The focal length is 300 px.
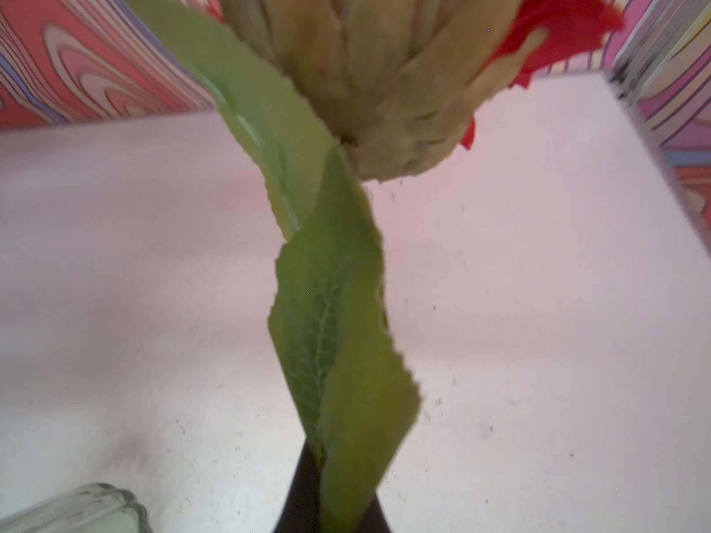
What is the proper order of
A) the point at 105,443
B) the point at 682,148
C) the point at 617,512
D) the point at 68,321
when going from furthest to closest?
the point at 682,148
the point at 68,321
the point at 105,443
the point at 617,512

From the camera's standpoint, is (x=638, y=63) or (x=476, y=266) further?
(x=638, y=63)

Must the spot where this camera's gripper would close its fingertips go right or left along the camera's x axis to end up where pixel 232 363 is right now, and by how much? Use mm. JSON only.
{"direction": "left", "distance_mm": 106}

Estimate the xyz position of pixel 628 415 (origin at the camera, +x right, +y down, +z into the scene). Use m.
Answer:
(0.205, 0.105, 0.243)

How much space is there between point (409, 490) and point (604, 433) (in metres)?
0.151

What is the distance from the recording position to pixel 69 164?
0.391 meters

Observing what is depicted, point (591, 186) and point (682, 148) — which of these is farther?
point (682, 148)

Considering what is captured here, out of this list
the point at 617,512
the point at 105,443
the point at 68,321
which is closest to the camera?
the point at 617,512

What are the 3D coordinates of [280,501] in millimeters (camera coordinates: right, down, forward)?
(-58, 168, 224)

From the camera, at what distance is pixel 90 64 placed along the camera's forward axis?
0.392 m

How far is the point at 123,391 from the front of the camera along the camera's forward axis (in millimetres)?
261

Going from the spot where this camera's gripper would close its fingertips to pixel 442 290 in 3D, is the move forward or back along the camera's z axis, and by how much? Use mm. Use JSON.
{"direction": "forward", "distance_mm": 195}

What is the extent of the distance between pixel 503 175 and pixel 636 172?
131 millimetres

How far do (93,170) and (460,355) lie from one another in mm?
506

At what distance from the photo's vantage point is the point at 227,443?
241 millimetres

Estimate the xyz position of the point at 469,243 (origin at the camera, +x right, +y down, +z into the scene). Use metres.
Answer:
(0.112, -0.021, 0.309)

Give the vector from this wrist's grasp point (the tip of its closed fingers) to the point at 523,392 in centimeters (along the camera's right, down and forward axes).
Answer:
(14.2, 4.5, 15.6)

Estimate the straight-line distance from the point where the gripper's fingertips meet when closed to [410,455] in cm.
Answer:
17.2

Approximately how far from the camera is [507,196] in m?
0.331

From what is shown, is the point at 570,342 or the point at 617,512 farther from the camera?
the point at 570,342

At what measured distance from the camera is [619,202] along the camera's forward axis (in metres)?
0.322

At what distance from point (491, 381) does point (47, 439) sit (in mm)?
391

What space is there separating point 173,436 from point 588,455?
12.84 inches

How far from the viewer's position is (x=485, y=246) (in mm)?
307

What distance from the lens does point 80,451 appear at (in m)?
0.241

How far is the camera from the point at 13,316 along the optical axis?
296 mm

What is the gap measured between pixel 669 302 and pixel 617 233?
0.068 metres
